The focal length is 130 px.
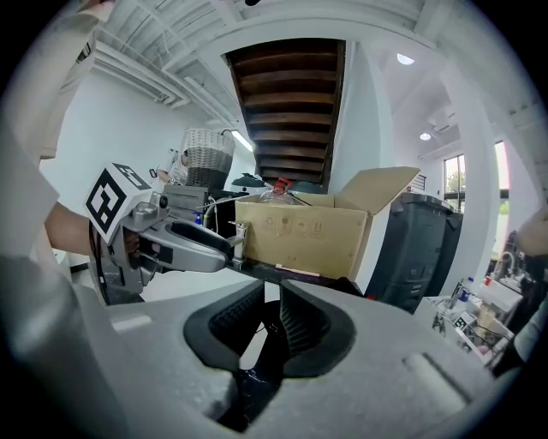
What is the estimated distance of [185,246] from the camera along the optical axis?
0.120m

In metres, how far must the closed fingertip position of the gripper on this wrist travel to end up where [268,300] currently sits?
0.302

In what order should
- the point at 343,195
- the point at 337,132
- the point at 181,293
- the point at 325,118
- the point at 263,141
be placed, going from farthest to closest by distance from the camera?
the point at 263,141 > the point at 337,132 > the point at 325,118 > the point at 343,195 > the point at 181,293

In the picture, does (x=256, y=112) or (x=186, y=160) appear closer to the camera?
(x=186, y=160)

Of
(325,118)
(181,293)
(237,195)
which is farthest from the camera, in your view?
(325,118)

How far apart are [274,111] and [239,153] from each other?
5.071 ft

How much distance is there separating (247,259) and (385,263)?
864 millimetres

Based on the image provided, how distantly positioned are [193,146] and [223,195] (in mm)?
409

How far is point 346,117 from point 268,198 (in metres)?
1.527

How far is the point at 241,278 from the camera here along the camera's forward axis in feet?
1.383

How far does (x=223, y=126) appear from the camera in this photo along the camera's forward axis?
235.2 centimetres

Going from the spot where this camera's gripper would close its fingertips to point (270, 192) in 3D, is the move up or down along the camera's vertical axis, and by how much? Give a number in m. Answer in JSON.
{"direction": "up", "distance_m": 0.213}

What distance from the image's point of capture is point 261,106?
55.33 inches

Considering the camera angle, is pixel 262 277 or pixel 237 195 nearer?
pixel 262 277

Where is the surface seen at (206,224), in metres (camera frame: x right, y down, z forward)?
(-0.412, 0.047, 0.774)

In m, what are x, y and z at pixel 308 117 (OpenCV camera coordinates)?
(0.478, -1.277, 1.403)

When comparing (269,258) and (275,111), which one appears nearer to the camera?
(269,258)

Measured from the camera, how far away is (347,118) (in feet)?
3.960

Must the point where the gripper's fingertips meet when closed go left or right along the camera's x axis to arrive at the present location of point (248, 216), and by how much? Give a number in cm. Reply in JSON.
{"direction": "left", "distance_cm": 8.7}

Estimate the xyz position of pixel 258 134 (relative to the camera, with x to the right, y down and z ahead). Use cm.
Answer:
(-21.0, -128.6, 181.5)

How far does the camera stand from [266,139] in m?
1.802

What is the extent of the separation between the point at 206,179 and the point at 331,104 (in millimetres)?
1578

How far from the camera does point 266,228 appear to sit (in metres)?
0.506

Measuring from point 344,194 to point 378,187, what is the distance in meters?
0.301

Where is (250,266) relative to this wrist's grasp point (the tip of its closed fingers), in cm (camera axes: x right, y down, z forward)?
(-7.8, 14.6, 39.3)

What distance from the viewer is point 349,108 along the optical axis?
1.079 m

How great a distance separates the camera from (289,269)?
501mm
